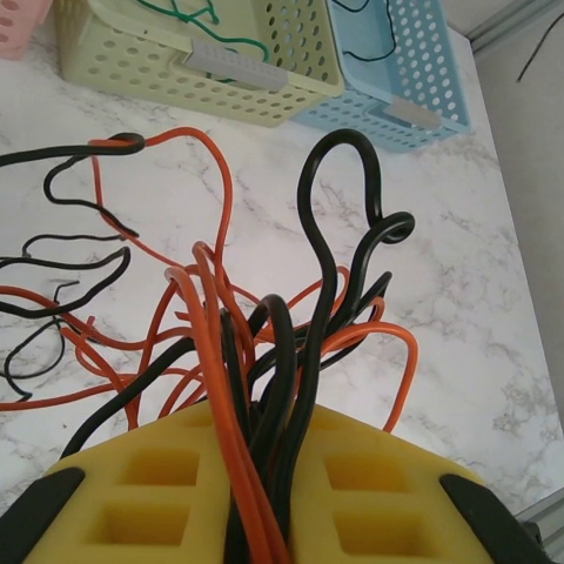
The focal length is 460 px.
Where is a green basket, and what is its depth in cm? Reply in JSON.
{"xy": [120, 47], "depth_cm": 28.3}
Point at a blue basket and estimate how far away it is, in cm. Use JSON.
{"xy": [394, 102], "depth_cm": 40.9}
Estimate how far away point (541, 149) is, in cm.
73.2
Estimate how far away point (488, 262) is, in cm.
62.2
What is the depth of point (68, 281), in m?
0.290
